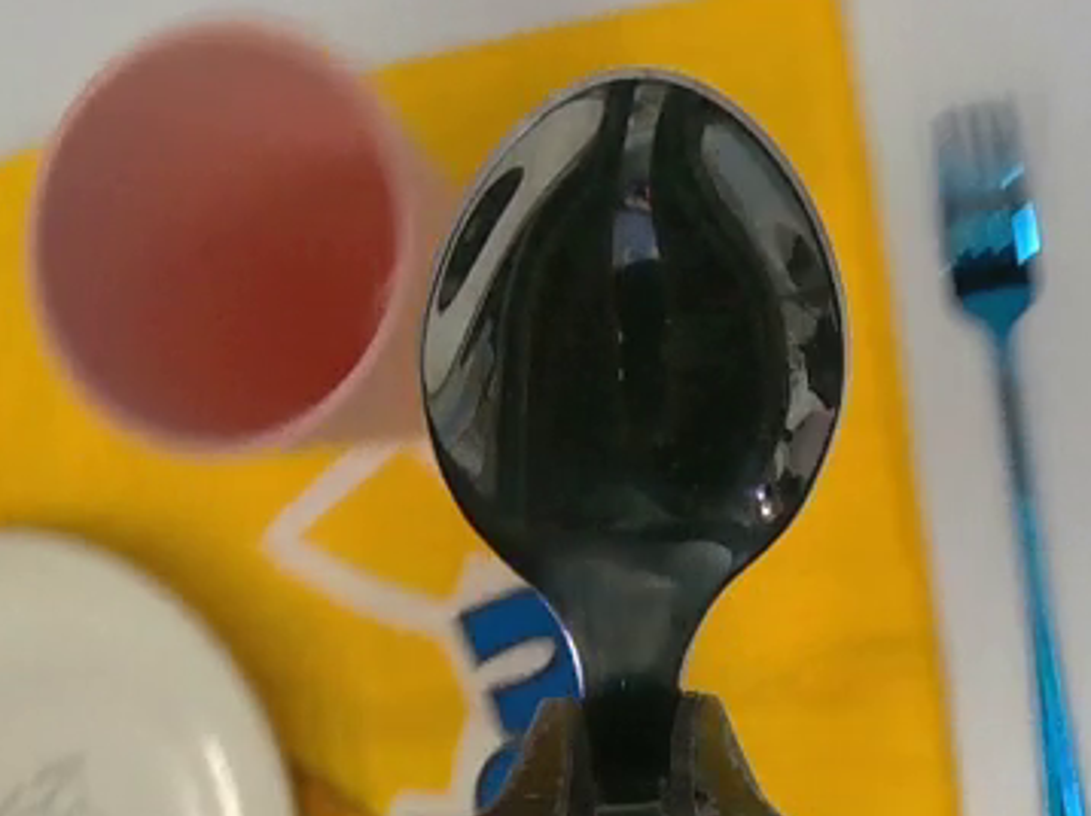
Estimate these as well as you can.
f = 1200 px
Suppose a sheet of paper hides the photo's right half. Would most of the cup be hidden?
no

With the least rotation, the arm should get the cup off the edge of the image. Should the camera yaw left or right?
right

